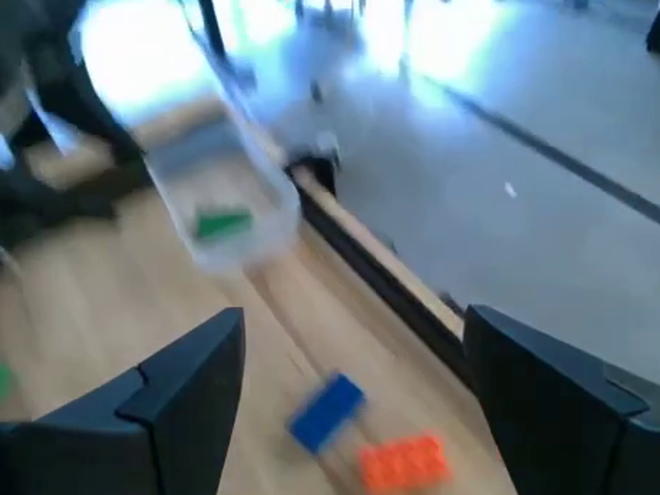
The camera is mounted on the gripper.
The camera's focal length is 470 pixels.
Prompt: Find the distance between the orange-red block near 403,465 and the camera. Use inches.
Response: about 13.7 in

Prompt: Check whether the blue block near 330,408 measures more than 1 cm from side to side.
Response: yep

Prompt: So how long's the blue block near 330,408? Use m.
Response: about 0.063 m

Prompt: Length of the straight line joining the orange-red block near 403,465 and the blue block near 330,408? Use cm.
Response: about 7.1 cm

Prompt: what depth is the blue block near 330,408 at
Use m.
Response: about 0.383 m

